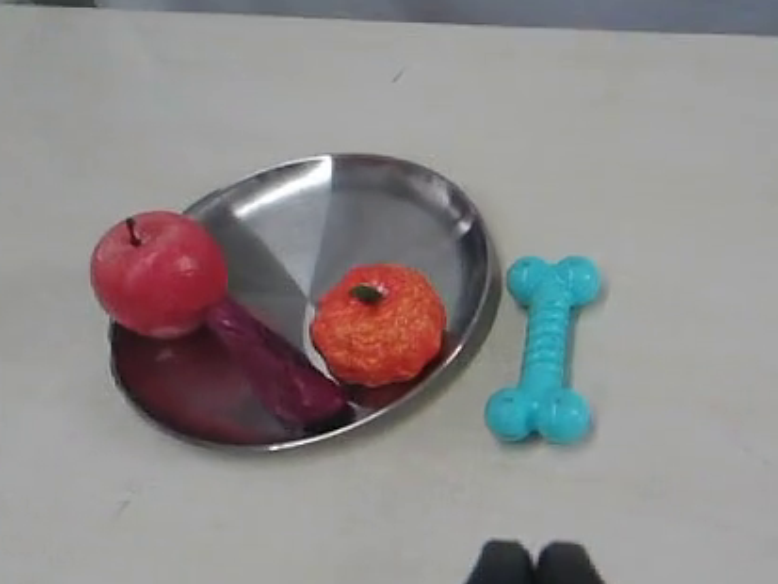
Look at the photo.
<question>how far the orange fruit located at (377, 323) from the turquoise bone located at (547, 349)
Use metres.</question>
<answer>0.100m</answer>
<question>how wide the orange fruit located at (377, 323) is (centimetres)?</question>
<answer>8.2cm</answer>
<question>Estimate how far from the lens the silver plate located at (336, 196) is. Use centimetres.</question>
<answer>68.6cm</answer>
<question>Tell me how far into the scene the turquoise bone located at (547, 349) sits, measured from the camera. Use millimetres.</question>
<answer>545mm</answer>
